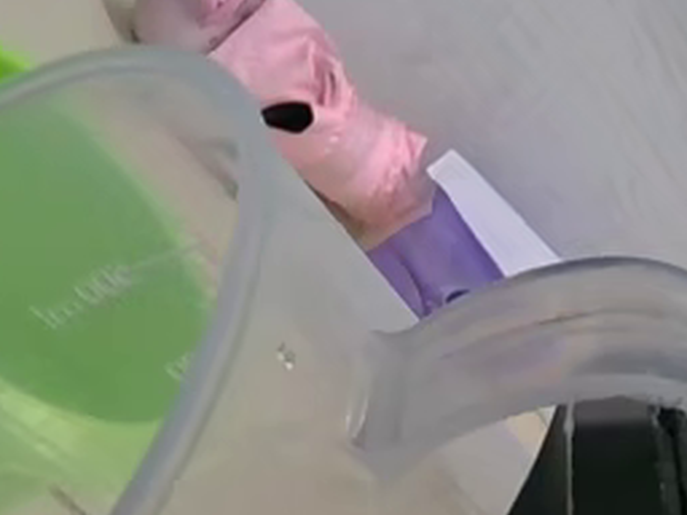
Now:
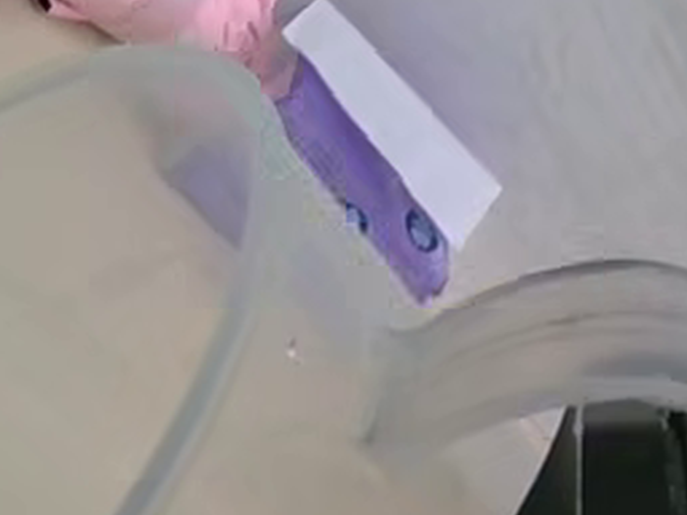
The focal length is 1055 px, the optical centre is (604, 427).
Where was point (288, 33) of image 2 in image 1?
[430, 172]
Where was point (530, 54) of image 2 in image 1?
[606, 187]
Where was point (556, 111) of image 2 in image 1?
[629, 229]
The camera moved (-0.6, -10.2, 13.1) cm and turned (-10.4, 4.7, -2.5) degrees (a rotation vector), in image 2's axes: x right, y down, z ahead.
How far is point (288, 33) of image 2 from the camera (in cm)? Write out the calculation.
Same point in image 1: (430, 172)
Lens distortion: small
With the camera's turn undone = (430, 172) rotated by (10.4, -4.7, 2.5) degrees = (342, -59)
Shift in y = -59 - 33 = -92 px
Pixels from centre = -59 - 427 = -486 px
Depth = (focal length · move down - pixels from centre · move ahead) / shift = (1055 · (-10.2) - (-486) · 13.1) / (-92) = (-10761 - (-6366.6)) / (-92) = -4394.4 / (-92) = 47.8 cm
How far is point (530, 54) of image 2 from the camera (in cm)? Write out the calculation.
Same point in image 1: (606, 187)
Lens distortion: small
With the camera's turn undone = (606, 187) rotated by (10.4, -4.7, 2.5) degrees = (532, -28)
Shift in y = -28 - 54 = -82 px
Pixels from centre = -28 - 427 = -455 px
Depth = (focal length · move down - pixels from centre · move ahead) / shift = (1055 · (-10.2) - (-455) · 13.1) / (-82) = (-10761 - (-5960.5)) / (-82) = -4800.5 / (-82) = 58.5 cm
